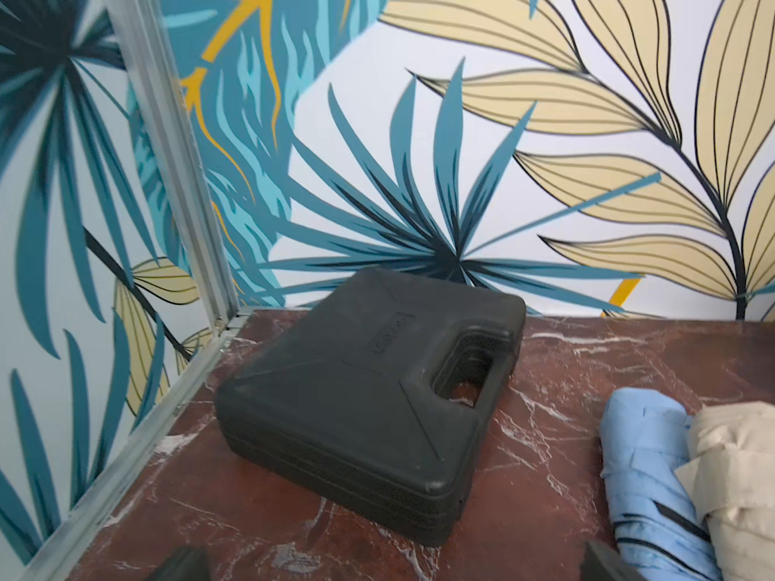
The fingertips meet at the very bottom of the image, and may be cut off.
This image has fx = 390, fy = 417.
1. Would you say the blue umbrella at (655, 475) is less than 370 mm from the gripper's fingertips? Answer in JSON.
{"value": true}
